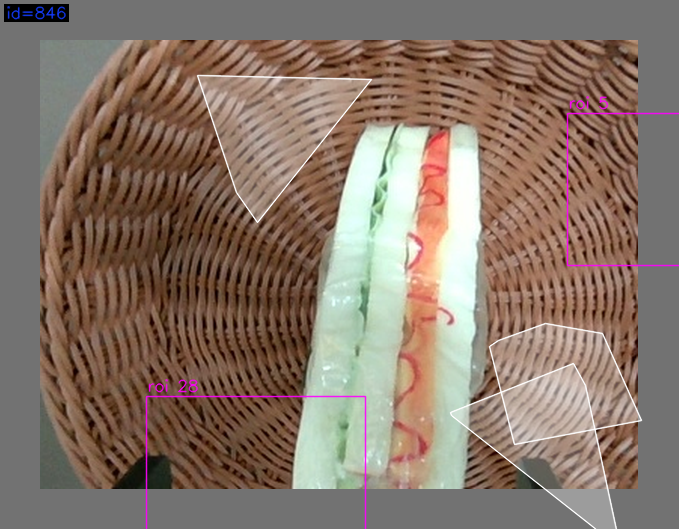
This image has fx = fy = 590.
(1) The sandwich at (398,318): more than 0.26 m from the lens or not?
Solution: no
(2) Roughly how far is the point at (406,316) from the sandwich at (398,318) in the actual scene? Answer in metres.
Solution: 0.003 m
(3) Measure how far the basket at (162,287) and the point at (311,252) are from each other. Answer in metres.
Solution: 0.071 m
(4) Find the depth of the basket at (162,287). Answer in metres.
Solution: 0.276 m
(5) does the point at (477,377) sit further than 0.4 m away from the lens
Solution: no
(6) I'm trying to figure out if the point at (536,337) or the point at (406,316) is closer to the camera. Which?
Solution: the point at (406,316)
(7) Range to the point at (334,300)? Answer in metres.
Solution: 0.189 m
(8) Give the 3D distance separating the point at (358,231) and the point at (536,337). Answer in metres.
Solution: 0.110 m
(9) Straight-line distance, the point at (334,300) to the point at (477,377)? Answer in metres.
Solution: 0.052 m
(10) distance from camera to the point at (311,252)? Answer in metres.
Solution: 0.266 m
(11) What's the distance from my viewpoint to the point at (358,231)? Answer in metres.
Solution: 0.204 m
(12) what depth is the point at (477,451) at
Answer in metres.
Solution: 0.272 m
